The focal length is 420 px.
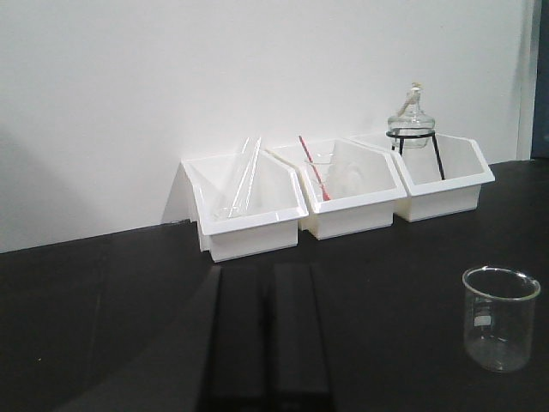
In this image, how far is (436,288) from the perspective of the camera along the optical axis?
49.2 cm

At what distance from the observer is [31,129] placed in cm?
68.1

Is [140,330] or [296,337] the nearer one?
[296,337]

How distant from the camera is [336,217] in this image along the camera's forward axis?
63.8 cm

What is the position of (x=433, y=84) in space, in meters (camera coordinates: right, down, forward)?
(0.344, -0.210, 0.870)

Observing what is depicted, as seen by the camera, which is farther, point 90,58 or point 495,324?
point 90,58

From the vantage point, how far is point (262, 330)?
0.291 feet

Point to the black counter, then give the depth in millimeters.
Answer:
(104, 326), 479 millimeters

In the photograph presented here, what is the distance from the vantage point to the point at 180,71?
2.377 ft

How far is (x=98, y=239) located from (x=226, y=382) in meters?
0.72

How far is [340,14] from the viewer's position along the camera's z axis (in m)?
0.78

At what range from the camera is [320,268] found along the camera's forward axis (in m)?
0.56

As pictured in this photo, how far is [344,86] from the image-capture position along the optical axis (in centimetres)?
81.6

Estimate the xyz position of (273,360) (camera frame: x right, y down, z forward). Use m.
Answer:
(0.001, 0.033, 0.080)

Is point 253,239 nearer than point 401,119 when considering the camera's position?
Yes

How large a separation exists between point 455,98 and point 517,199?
10.37 inches

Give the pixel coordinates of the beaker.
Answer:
[499,318]

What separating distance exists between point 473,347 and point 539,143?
745 millimetres

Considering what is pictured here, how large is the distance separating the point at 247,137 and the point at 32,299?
0.43 metres
